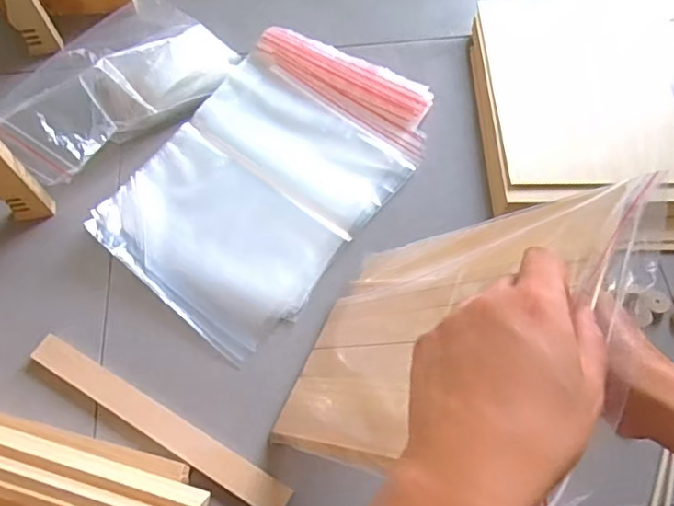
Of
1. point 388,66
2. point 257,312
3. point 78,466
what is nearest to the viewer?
point 78,466

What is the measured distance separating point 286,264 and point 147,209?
0.175 metres

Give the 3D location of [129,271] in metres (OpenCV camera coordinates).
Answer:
(-0.225, 0.020, 0.603)

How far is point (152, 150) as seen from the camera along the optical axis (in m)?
0.698

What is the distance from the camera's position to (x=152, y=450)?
1.737ft

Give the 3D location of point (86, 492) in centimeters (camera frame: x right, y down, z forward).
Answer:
(-21.2, 20.3, 46.3)

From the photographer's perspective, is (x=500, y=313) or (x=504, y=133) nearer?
(x=500, y=313)

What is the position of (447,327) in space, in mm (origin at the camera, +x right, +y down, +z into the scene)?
(54, 37, 278)

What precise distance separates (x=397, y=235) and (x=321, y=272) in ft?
0.315

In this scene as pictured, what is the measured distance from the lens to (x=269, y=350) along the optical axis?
22.80 inches

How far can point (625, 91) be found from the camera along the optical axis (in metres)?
0.711

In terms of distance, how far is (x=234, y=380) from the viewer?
56.3 cm

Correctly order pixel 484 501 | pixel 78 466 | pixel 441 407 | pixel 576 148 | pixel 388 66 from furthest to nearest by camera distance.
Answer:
1. pixel 388 66
2. pixel 576 148
3. pixel 78 466
4. pixel 441 407
5. pixel 484 501

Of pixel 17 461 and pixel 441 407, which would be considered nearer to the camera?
pixel 441 407

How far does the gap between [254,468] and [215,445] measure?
0.044 meters

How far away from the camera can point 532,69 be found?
0.732 m

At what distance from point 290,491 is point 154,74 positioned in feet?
1.651

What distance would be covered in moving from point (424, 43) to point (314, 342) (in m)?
0.457

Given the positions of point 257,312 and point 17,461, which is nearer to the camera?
point 17,461

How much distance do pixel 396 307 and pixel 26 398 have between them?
1.237ft

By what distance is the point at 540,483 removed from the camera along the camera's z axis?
0.744 feet

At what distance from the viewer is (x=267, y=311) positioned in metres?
0.600

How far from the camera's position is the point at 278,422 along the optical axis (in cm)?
54.3
